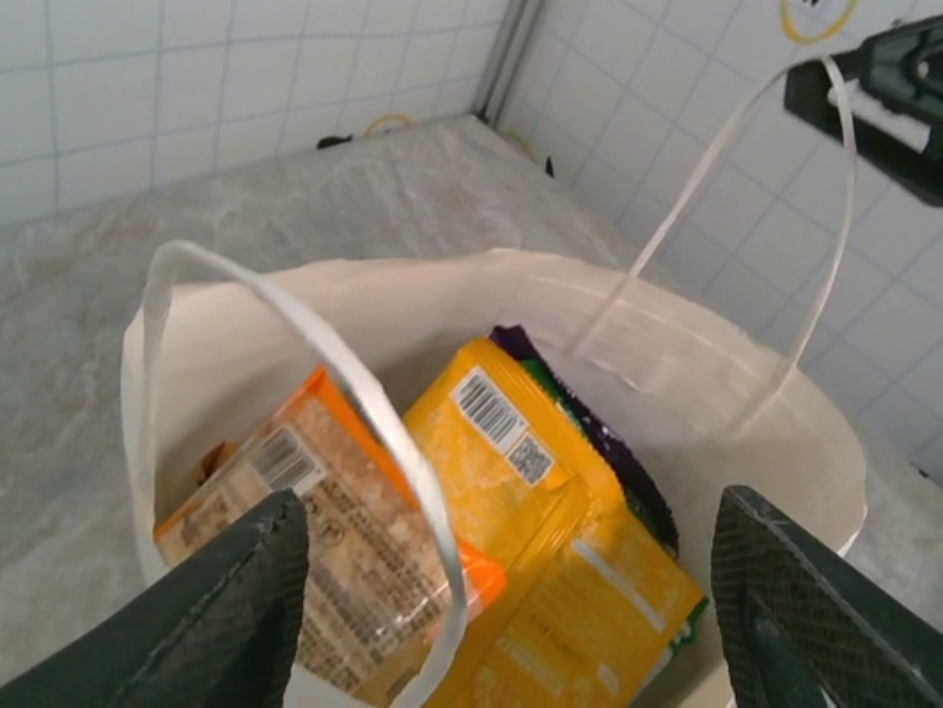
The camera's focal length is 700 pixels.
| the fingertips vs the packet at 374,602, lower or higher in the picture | higher |
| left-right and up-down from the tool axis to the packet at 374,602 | left: 39 mm, down: 103 mm |
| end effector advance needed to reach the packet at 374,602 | 68 mm |
